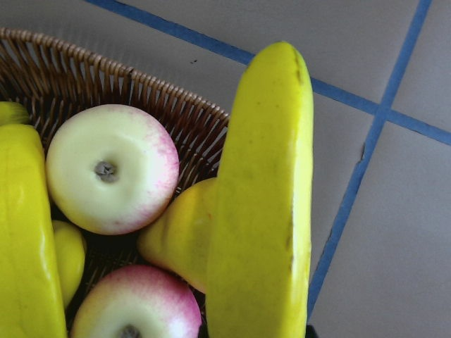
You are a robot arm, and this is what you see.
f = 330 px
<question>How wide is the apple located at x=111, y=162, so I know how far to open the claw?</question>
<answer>My estimate is 7.2 centimetres.</answer>
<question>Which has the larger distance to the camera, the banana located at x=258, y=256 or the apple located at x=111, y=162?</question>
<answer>The more distant is the apple.</answer>
